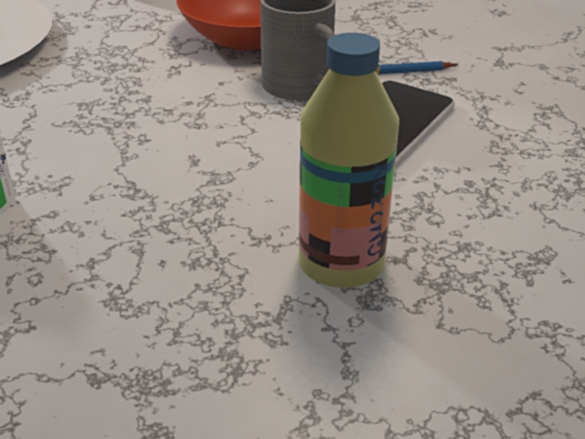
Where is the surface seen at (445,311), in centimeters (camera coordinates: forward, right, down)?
(49.7, 9.7, 5.8)

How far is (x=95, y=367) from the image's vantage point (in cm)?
45.8

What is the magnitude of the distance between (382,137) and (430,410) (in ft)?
0.512

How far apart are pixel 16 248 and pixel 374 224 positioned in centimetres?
25.0

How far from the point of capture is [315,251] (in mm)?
505

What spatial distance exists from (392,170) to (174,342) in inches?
6.66

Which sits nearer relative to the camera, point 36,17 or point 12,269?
point 12,269

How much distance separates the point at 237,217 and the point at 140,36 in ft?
1.132

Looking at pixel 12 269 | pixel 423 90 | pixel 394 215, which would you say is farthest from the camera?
pixel 423 90

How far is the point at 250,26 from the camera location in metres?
0.752

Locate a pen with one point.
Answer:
(413, 67)

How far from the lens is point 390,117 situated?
1.506 feet

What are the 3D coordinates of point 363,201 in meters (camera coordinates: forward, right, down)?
(0.475, 0.043, -0.011)

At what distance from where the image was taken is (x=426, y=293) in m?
0.511

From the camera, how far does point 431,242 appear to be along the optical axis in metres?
0.553

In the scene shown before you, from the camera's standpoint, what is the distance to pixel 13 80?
751 millimetres

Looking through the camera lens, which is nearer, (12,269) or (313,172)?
(313,172)

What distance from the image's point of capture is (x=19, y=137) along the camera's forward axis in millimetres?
665
